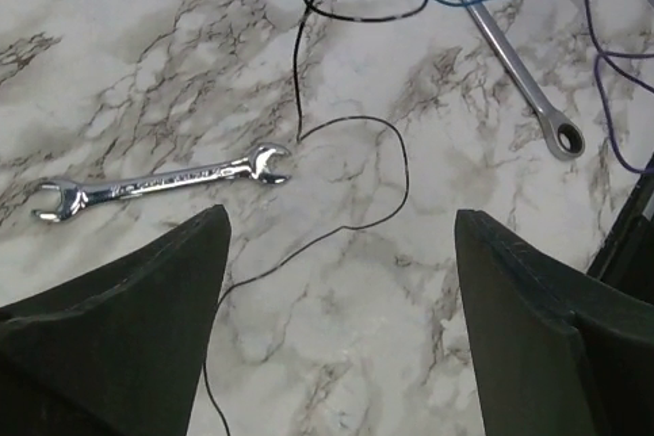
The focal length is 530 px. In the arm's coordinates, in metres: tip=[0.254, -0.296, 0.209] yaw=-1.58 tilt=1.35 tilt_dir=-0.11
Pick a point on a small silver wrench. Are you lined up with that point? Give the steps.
Small silver wrench: pixel (76, 195)
Where the gripper would land if lowered straight down: (223, 322)
Gap right in the image ≈ -0.090 m
Gap up in the image ≈ 0.061 m
Image right, in the arm's axes = (cos(yaw), sin(yaw)) = (cos(-1.58), sin(-1.58)) = (-0.009, -1.000)
Image up, in the arm's axes = (-sin(yaw), cos(yaw)) = (1.000, -0.009)
Move = gap right × image right + gap up × image up = -0.090 × (-0.009, -1.000) + 0.061 × (1.000, -0.009) = (0.062, 0.089) m
Goal = tip + move = (0.254, -0.296) + (0.062, 0.089) = (0.316, -0.207) m
Length of the move = √(0.062² + 0.089²) = 0.108 m
Lined up (within 0.02 m)? 0.108 ≥ 0.02, so no
